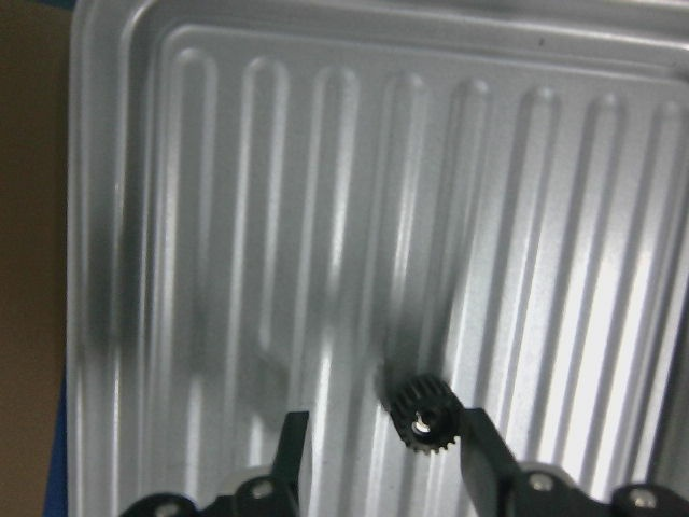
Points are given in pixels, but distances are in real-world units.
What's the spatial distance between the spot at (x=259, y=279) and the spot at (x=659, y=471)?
Approximately 15.1 centimetres.

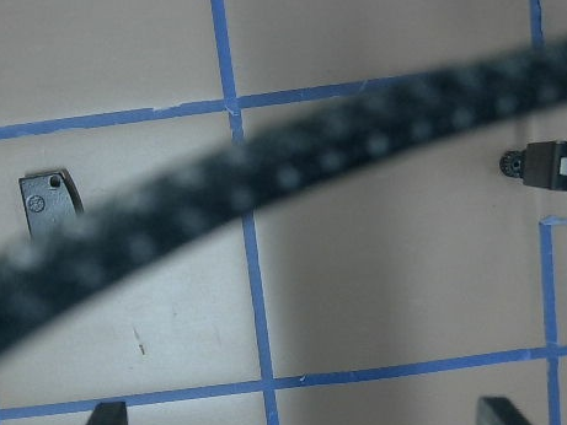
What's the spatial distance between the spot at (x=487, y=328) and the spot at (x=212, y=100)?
Approximately 29.6 centimetres.

